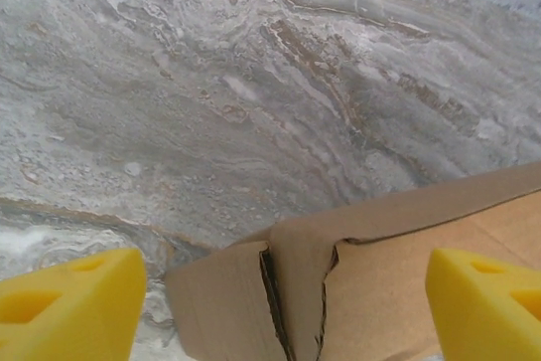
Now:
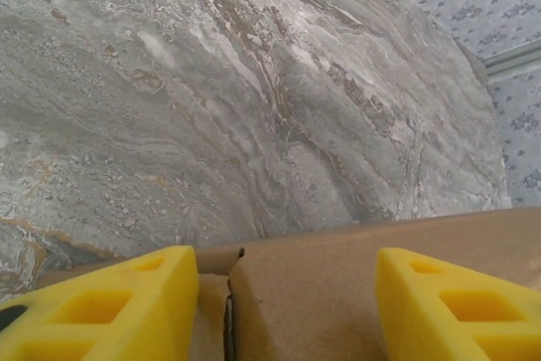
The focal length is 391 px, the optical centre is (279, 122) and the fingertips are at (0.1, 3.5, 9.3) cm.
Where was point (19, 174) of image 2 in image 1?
[150, 192]
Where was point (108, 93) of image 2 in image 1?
[206, 127]
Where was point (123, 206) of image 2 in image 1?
[226, 213]
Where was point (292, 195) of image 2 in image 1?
[374, 198]
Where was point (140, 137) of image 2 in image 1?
[233, 158]
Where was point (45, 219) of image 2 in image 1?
[170, 224]
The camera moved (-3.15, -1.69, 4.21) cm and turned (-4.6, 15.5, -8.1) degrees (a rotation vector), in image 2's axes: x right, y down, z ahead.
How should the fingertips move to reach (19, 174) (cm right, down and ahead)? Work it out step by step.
In image 1: (150, 192)
Lens distortion: small
With the camera's turn undone = (150, 192) rotated by (4.6, -15.5, 8.1) degrees = (12, 138)
Shift in y = 138 - 174 = -36 px
Pixels from centre = 138 - 122 = 16 px
Depth = (focal length * move down - pixels from centre * move ahead) / shift = (391 * (-1.69) - 16 * 4.21) / (-36) = (-660.79 - 67.36) / (-36) = -728.15 / (-36) = 20.2 cm
Right of the camera ≈ -13.6 cm
Down from the camera ≈ 2.7 cm
Offset = (right, down, depth) - fingertips = (-13.6, 2.7, 20.2) - (0.1, 3.5, 9.3) = (-13.7, -0.8, 10.9) cm
Between the fingers? no
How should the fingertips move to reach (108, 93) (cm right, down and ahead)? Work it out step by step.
In image 1: (206, 127)
Lens distortion: small
With the camera's turn undone = (206, 127) rotated by (4.6, -15.5, 8.1) degrees = (90, 75)
Shift in x = 90 - 108 = -18 px
Pixels from centre = 90 - 279 = -189 px
Depth = (focal length * move right - pixels from centre * move ahead) / shift = (391 * (-3.15) - (-189) * 4.21) / (-18) = (-1231.65 - (-795.69)) / (-18) = -435.96 / (-18) = 24.2 cm
Right of the camera = (x - centre x) * depth / focal length = (108 - 279) * 24.2 / 391 = -10.6 cm
Down from the camera = (y - centre y) * depth / focal length = (93 - 122) * 24.2 / 391 = -1.8 cm
Offset = (right, down, depth) - fingertips = (-10.6, -1.8, 24.2) - (0.1, 3.5, 9.3) = (-10.7, -5.3, 14.9) cm
Between the fingers? no
